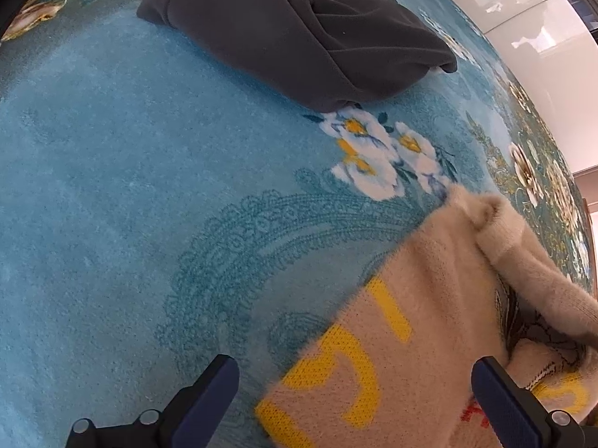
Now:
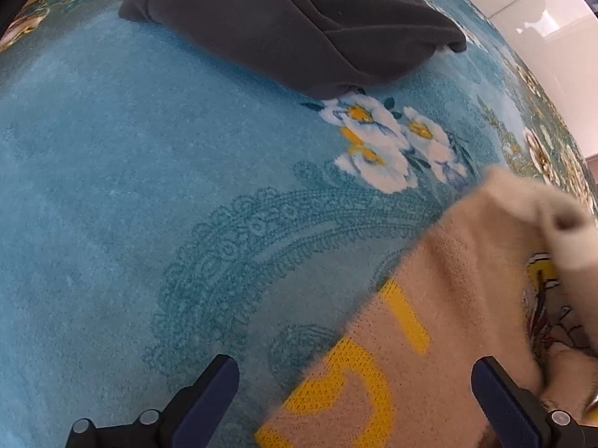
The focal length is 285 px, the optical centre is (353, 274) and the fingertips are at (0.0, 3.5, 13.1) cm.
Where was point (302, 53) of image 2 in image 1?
[308, 70]
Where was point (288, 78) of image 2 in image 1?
[292, 91]
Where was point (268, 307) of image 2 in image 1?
[269, 295]
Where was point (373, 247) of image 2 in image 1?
[363, 248]
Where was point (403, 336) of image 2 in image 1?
[387, 325]
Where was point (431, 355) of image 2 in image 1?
[412, 344]
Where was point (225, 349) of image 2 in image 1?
[230, 330]
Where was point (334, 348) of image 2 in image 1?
[326, 333]
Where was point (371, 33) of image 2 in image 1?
[371, 54]
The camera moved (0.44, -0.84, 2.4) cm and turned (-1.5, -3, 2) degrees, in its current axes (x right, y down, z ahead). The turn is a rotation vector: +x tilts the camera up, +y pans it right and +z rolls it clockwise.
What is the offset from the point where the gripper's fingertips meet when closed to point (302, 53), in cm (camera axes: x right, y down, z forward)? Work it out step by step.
In image 1: (308, 70)
Lens distortion: large, but it has little effect on this depth
Corrected for the turn = (308, 70) rotated by (1.5, 3, -2) degrees = (315, 62)
Disparity in x = 315 - 302 = 13 px
Pixels from centre = 315 - 353 = -38 px
Depth = (focal length * move right - pixels from centre * move ahead) / disparity = (285 * 0.44 - (-38) * 2.4) / 13 = (125.4 - (-91.2)) / 13 = 216.6 / 13 = 16.7 cm
Right of the camera ~ -3.9 cm
Down from the camera ~ -16.9 cm
From the fingertips = (right, down, depth) - fingertips = (-3.9, -16.9, 16.7) - (0.0, 3.5, 13.1) = (-3.9, -20.4, 3.6) cm
Between the fingers? no
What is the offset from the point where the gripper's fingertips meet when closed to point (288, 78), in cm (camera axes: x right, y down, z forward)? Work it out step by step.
In image 1: (292, 91)
Lens distortion: too large to triangulate
Depth ~ 17.5 cm
Right of the camera ~ -4.9 cm
Down from the camera ~ -14.9 cm
From the fingertips = (right, down, depth) - fingertips = (-4.9, -14.9, 17.5) - (0.0, 3.5, 13.1) = (-4.9, -18.4, 4.4) cm
Between the fingers? no
